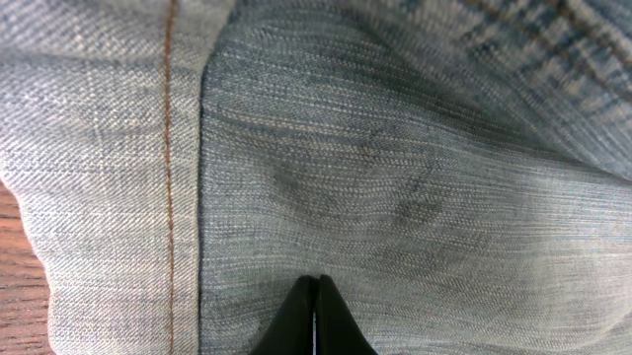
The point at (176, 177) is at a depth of 0.077 metres.
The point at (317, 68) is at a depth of 0.085 metres.
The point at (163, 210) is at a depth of 0.078 metres.
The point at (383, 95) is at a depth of 0.092 metres.
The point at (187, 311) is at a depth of 0.085 metres.
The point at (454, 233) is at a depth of 0.109 metres.
